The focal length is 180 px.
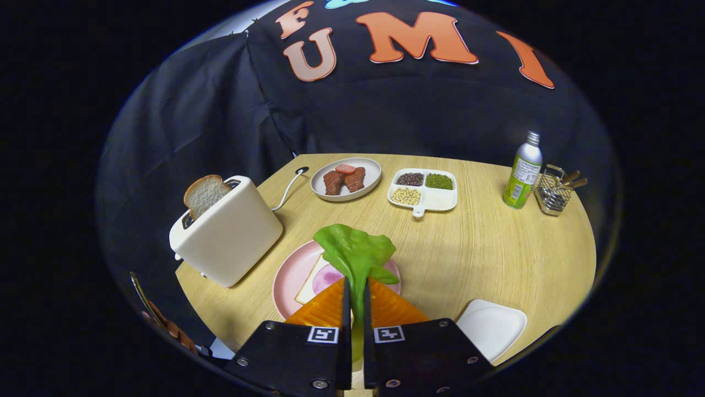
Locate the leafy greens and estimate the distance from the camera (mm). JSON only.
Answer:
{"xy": [356, 253], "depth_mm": 156}

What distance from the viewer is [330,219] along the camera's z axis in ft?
1.35

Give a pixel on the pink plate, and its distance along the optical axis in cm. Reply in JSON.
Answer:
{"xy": [286, 278], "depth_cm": 26.7}

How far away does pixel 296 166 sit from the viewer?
0.73 meters

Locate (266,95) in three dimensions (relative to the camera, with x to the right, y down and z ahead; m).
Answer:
(-0.559, -0.773, 0.802)

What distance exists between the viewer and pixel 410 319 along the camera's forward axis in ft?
0.25

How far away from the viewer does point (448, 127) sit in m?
0.51

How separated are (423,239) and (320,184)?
35.3cm

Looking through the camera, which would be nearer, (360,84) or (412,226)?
(412,226)

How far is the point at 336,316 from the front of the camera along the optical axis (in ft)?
0.27

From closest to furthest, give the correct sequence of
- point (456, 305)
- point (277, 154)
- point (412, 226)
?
point (456, 305) < point (412, 226) < point (277, 154)

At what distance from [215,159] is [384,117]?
0.91m

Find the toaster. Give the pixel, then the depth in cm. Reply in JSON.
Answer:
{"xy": [231, 237], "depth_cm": 26.7}

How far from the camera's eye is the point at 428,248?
11.57 inches

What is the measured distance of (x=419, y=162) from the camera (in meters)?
0.54

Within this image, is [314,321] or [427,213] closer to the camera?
[314,321]

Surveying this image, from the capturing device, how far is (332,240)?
0.16 m

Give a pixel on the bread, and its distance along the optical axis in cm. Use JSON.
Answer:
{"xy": [307, 286], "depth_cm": 24.4}

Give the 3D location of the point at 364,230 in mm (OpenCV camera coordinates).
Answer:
(12, 58, 362)

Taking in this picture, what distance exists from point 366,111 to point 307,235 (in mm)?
600

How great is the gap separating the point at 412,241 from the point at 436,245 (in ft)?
0.15
